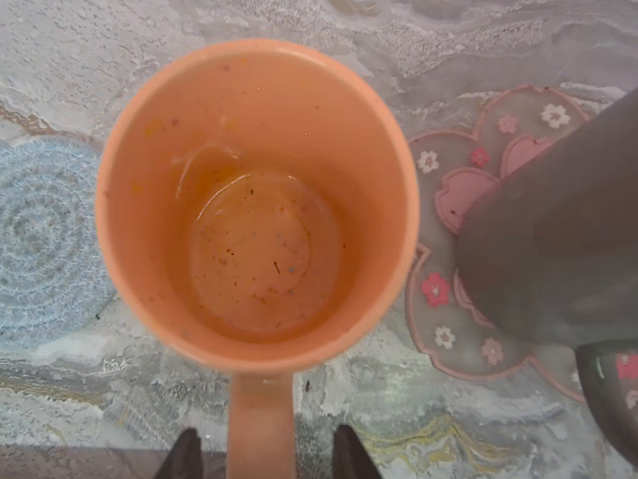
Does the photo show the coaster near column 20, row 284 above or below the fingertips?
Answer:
above
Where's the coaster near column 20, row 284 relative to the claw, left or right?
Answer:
left
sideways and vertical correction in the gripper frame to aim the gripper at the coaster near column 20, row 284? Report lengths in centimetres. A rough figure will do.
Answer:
left 12 / down 3
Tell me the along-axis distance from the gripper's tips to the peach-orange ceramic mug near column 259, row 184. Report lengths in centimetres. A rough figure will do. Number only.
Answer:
13
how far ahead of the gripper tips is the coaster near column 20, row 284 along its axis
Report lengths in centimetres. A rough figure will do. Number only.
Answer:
11
